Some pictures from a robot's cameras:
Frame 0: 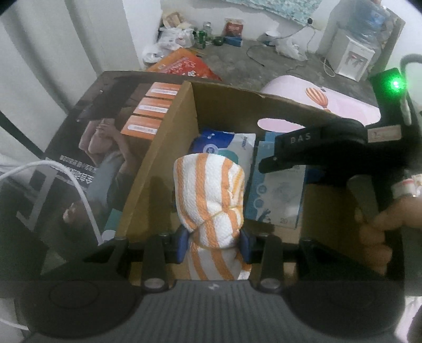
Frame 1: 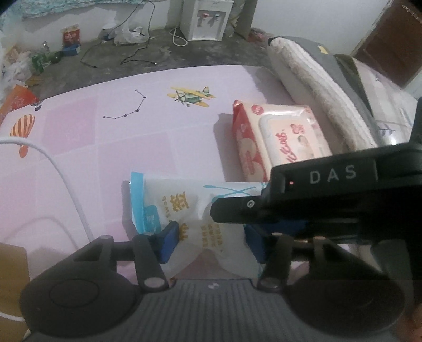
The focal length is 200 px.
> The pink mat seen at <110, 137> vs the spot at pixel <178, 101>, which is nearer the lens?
The pink mat seen at <110, 137>, it seems.
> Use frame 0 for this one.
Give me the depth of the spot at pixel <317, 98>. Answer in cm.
It's about 38.0 centimetres away.
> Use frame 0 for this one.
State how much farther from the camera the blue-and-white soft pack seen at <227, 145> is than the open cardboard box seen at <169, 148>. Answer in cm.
The blue-and-white soft pack seen at <227, 145> is 5.2 centimetres farther back.
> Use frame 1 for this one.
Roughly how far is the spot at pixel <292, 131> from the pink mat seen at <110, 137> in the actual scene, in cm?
Estimated: 22.6 centimetres.
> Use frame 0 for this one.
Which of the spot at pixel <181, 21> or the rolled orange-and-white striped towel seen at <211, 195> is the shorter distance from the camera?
The rolled orange-and-white striped towel seen at <211, 195> is closer to the camera.
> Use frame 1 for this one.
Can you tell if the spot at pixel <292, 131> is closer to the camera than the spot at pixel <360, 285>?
no
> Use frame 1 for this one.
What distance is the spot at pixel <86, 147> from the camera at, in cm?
The camera is 21.5 centimetres from the spot at pixel <86, 147>.
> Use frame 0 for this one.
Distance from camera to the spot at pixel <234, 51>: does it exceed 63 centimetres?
yes
